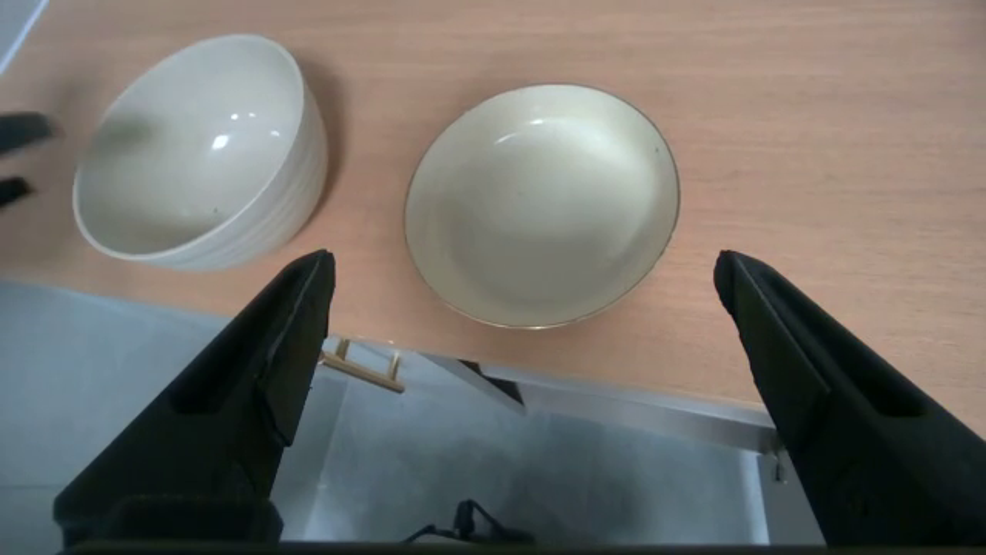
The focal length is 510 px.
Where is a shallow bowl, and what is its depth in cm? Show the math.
Location: (538, 201)
Endpoints: (405, 207), (678, 207)
Span in the image = 678 - 405 = 273 px
Physical span ≈ 16.1 cm
Depth = focal length × physical span / span in the image = 510 × 16.1 / 273 = 30.1 cm
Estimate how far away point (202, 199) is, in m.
0.352
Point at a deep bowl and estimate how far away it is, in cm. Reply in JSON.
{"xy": [194, 147], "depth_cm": 36.1}
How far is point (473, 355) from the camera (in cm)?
27.6
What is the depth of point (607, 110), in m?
0.296
